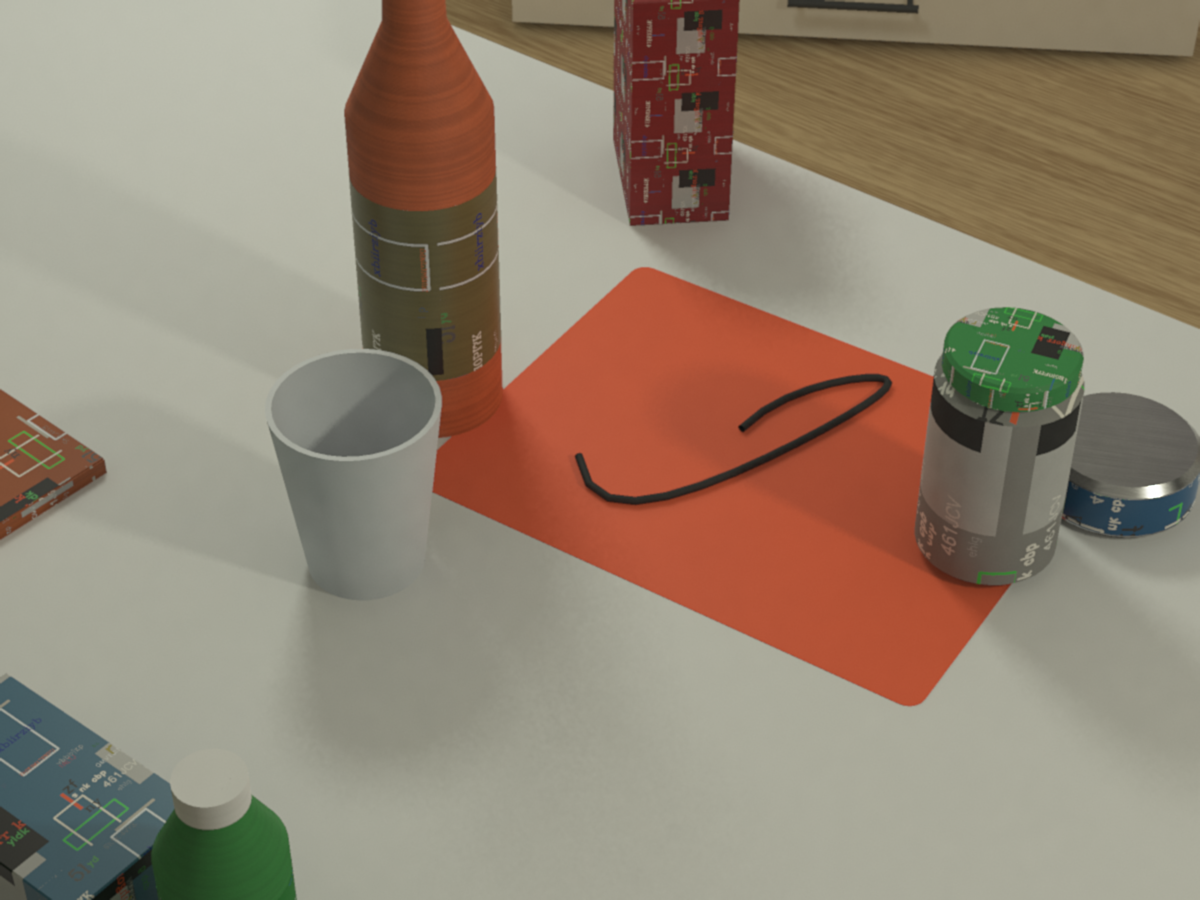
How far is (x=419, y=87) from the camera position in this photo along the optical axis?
1.14m

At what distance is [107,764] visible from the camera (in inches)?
39.45

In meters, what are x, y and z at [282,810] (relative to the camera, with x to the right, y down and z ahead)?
(-0.146, 0.165, 1.065)

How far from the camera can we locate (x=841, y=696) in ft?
3.68

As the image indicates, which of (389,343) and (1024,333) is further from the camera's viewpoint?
(389,343)

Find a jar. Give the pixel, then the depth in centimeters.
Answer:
(999, 445), 111.2 centimeters

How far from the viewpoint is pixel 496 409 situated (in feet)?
4.21

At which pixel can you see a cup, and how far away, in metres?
[359,496], 1.111 metres

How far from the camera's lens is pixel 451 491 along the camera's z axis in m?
1.23

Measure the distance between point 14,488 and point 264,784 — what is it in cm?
24.7

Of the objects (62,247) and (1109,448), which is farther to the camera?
(62,247)

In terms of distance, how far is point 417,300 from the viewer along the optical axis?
120.4cm

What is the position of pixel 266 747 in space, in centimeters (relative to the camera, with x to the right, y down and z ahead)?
(-15.7, 14.0, 109.4)

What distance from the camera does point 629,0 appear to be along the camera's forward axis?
4.383 feet

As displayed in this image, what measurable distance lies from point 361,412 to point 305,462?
80 millimetres

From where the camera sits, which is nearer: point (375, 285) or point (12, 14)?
point (375, 285)

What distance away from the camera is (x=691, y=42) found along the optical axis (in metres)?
1.34

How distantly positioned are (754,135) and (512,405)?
158.5 cm

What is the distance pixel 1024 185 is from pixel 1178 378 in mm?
1462
